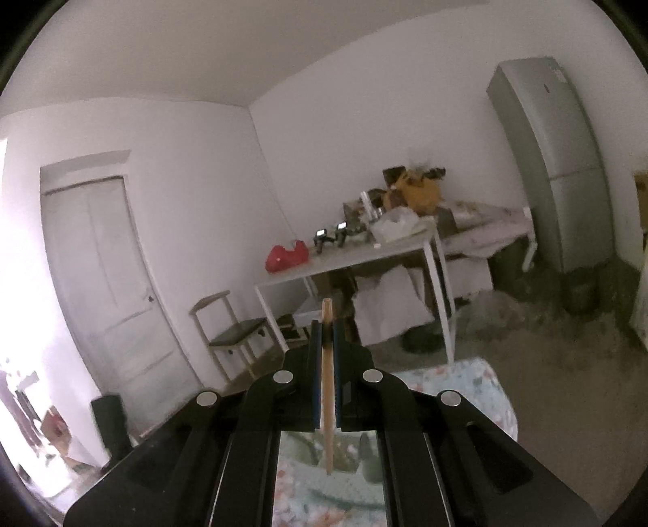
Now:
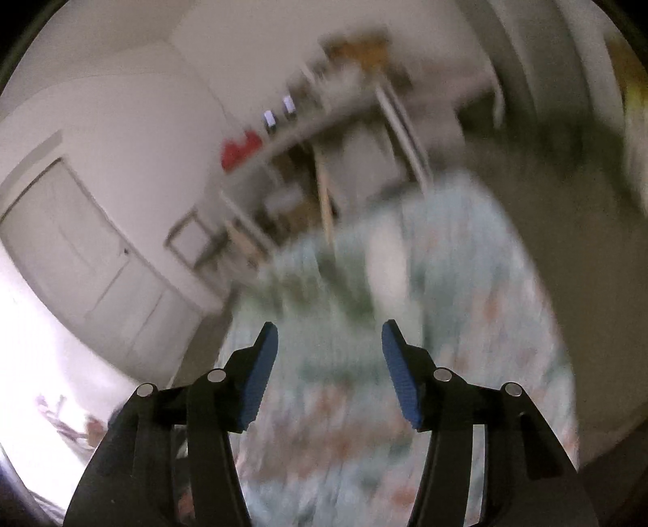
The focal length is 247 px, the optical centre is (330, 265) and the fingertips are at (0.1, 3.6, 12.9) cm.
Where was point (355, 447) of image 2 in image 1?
out of view
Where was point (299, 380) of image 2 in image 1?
[307, 501]
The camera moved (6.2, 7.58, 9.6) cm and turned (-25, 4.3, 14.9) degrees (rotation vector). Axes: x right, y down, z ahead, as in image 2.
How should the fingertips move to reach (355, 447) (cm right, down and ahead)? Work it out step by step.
In image 1: out of view, so can't triangulate
Depth by eye: about 21.9 cm
Right of the camera: about 2.7 cm
Down from the camera: about 20.3 cm
From the fingertips = (right, down, depth) - fingertips = (2.7, 20.3, 21.9) - (0.1, 3.6, 12.9) = (2.6, 16.7, 9.0) cm
Between the fingers? no
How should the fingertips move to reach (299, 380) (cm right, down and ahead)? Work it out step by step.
In image 1: (307, 501)
Lens distortion: too large to triangulate
Depth by eye: about 32.5 cm
Right of the camera: about -4.4 cm
Down from the camera: about 16.5 cm
From the fingertips = (right, down, depth) - fingertips = (-4.4, 16.5, 32.5) - (0.1, 3.6, 12.9) = (-4.5, 12.9, 19.6) cm
Between the fingers? no
